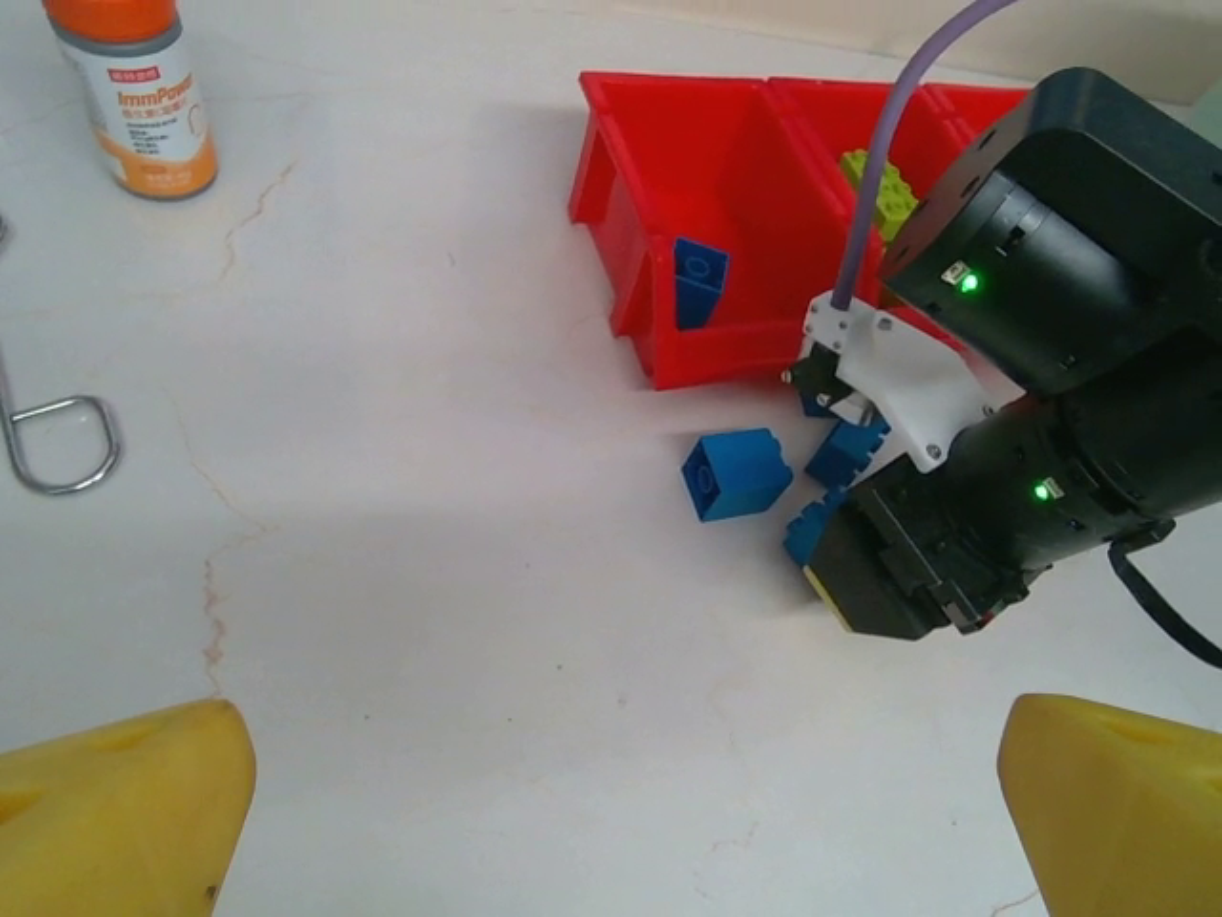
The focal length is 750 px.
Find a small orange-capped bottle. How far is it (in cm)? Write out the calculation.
Pixel: (125, 48)
Edges: (88, 107), (194, 75)
Apparent span = √((194 - 88)² + (107 - 75)²) = 111 px
Physical span ≈ 5.0 cm
Distance = focal length × physical span / apparent span = 750 × 5.0 / 111 = 33.8 cm
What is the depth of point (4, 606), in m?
0.284
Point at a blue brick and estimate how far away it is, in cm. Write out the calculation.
Pixel: (736, 472)
Edges: (688, 483), (784, 463)
Apparent span = √((784 - 688)² + (483 - 463)²) = 98 px
Physical span ≈ 4.8 cm
Distance = focal length × physical span / apparent span = 750 × 4.8 / 98 = 36.7 cm
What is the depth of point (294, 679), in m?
0.294
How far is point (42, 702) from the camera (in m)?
0.271
